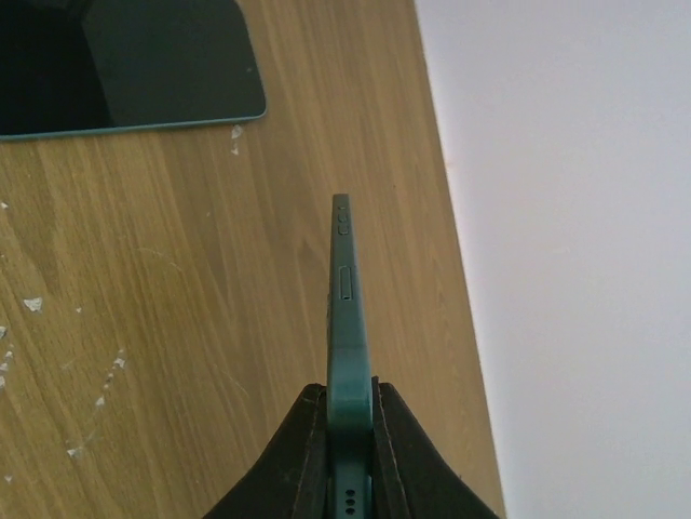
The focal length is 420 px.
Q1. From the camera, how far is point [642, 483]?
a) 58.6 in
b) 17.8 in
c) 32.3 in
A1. b

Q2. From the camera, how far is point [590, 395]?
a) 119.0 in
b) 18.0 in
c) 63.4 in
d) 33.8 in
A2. b

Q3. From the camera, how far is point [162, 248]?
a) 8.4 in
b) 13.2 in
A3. a

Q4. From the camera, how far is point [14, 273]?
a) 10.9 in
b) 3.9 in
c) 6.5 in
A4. c

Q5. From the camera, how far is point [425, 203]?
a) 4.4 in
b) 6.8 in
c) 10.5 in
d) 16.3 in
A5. d

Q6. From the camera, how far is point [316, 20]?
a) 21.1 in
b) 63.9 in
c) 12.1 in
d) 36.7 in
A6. c

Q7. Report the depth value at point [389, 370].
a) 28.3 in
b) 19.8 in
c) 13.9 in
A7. c

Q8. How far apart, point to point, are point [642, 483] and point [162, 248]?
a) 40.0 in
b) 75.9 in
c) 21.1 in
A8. c

